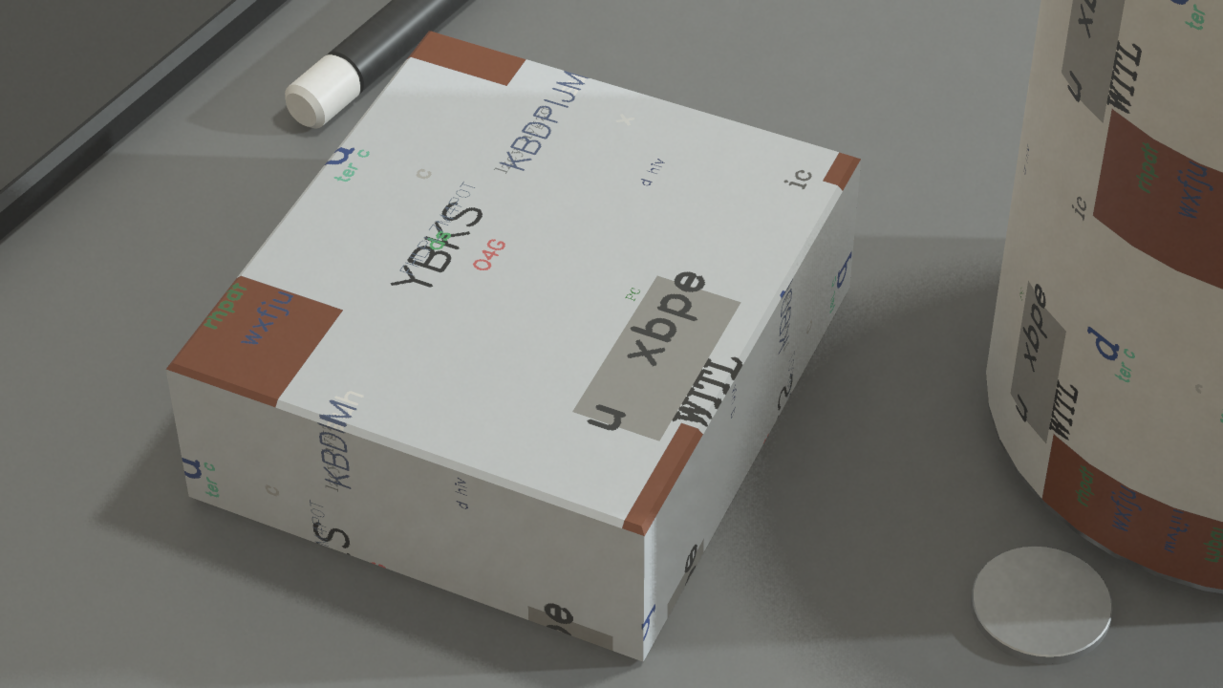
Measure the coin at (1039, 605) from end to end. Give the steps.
Real size ~ 1.9 cm
Opposite edges: (971, 605), (1111, 605)
Size in the image = 1111 - 971 = 140 px
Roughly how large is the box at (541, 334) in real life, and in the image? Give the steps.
Real size ~ 7.7 cm
Opposite edges: (270, 235), (775, 419)
Size in the image = sqrt((775 - 270)**2 + (419 - 235)**2) = 537 px
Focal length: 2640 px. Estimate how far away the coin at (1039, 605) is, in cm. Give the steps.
Distance from the camera = focal length * real size / size in the image = 2640 * 1.9 / 140 = 35.8 cm
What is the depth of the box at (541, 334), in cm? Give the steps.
Distance from the camera = focal length * real size / size in the image = 2640 * 7.7 / 537 = 37.9 cm
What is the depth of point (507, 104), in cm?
39.3
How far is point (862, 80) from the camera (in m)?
0.440
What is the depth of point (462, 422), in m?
0.350
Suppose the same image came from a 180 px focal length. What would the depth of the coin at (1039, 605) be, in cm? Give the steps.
Distance from the camera = focal length * real size / size in the image = 180 * 1.9 / 140 = 2.4 cm
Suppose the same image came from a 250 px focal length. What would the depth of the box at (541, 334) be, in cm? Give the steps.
Distance from the camera = focal length * real size / size in the image = 250 * 7.7 / 537 = 3.6 cm
